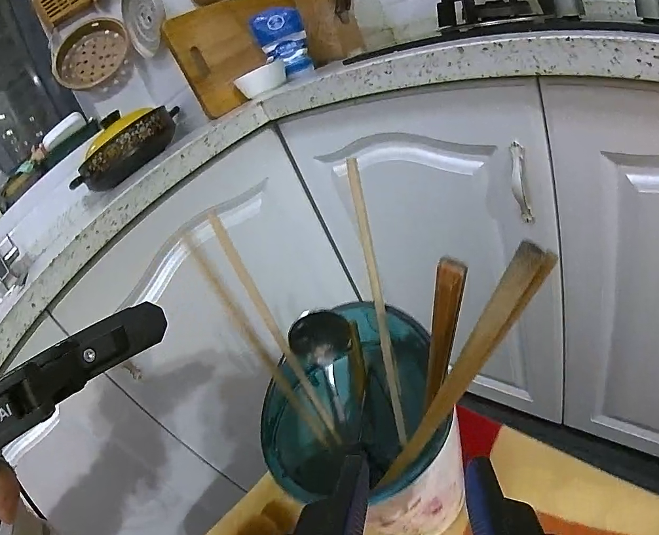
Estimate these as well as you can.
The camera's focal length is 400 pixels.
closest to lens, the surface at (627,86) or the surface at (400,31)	the surface at (627,86)
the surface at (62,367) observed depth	4.8 inches
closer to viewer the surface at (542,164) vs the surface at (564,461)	the surface at (564,461)
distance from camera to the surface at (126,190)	20.2 inches
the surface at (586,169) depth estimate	14.4 inches
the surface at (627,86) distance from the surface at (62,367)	17.6 inches
